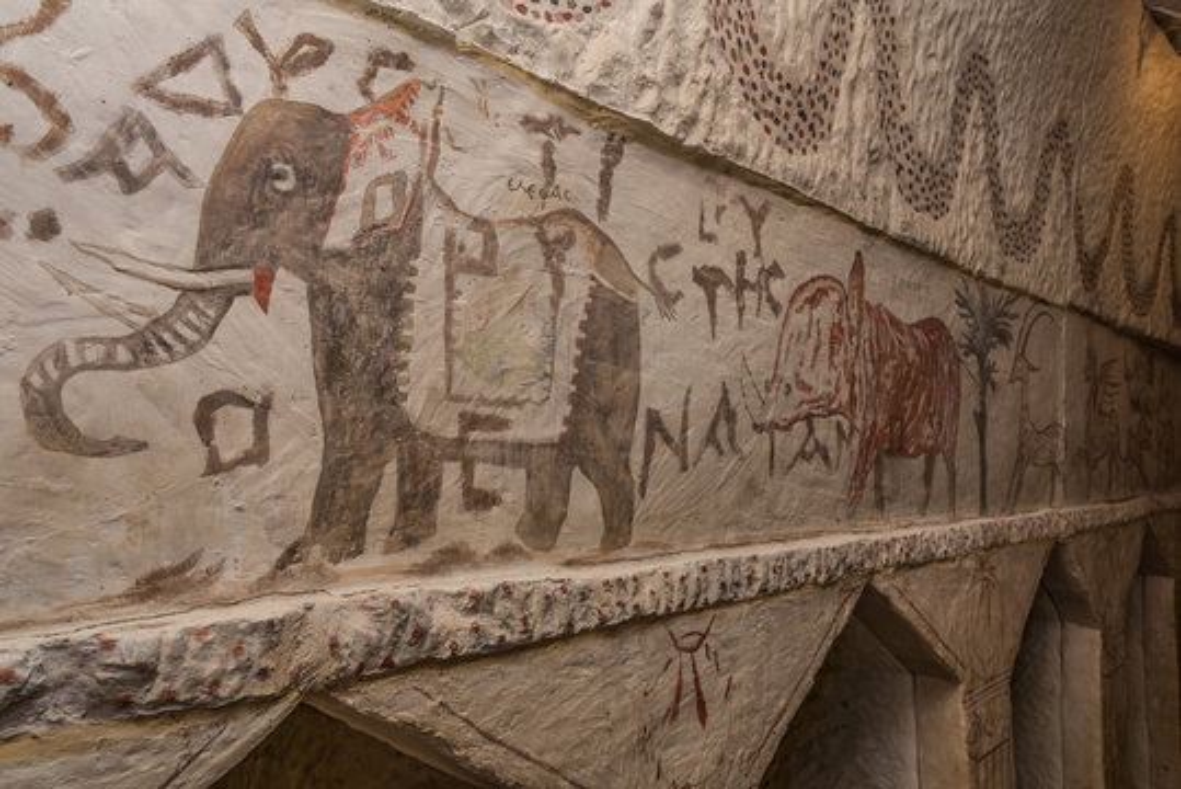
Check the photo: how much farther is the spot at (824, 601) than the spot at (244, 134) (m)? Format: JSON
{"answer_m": 0.77}
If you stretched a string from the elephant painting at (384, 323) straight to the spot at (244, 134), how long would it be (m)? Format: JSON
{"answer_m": 0.27}
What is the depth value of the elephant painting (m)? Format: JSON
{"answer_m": 1.48}
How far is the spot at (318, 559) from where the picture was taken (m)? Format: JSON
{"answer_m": 1.41}
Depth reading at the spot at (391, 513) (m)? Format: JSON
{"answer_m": 1.48}
